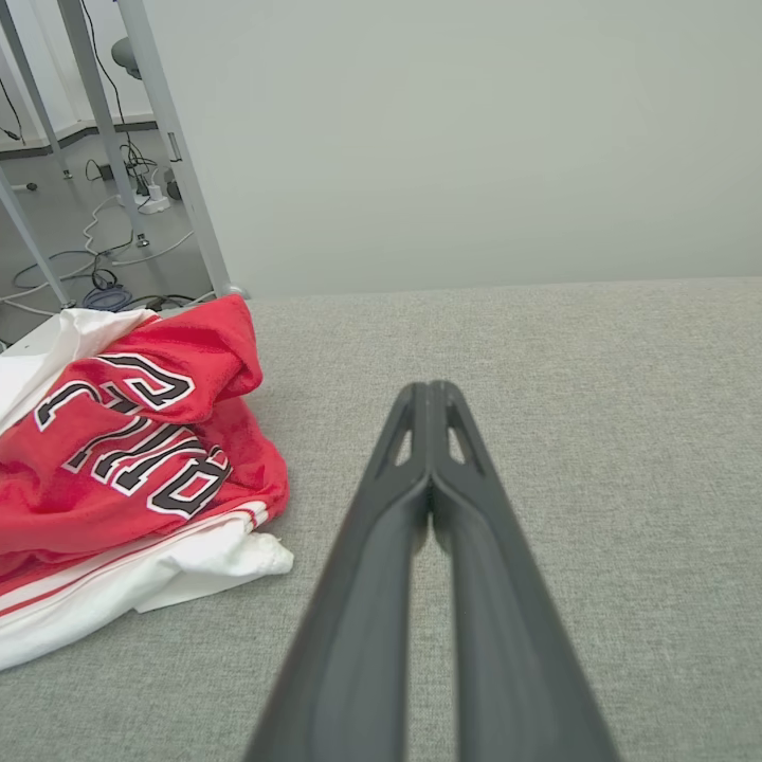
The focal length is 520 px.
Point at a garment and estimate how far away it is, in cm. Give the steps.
Pixel: (109, 458)
Edge pixels: (46, 353), (135, 608)
Size in the image = sqrt((135 - 46)^2 + (608 - 353)^2) = 270 px
True size ≈ 13.1 cm
Distance = focal length * true size / size in the image = 520 * 13.1 / 270 = 25.2 cm
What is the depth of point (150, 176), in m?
1.988
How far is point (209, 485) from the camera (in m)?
0.254
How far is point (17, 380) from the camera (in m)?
0.280
